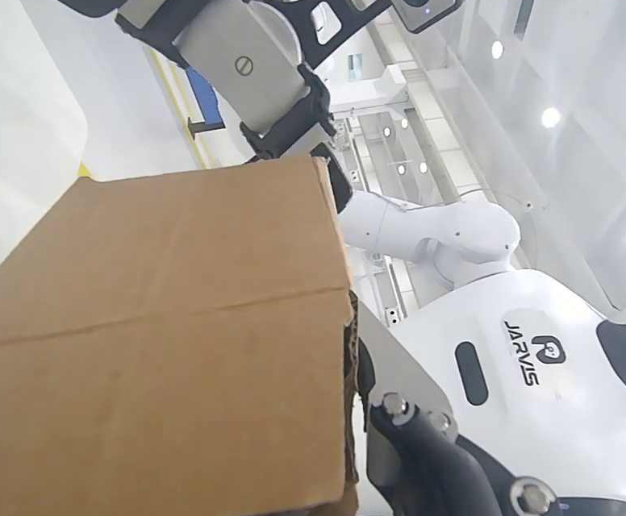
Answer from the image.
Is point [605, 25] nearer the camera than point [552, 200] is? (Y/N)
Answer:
Y
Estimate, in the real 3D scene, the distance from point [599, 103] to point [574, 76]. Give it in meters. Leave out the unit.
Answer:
0.45
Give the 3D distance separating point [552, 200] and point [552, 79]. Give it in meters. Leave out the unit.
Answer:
1.43
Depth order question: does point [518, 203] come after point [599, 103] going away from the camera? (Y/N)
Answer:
Y
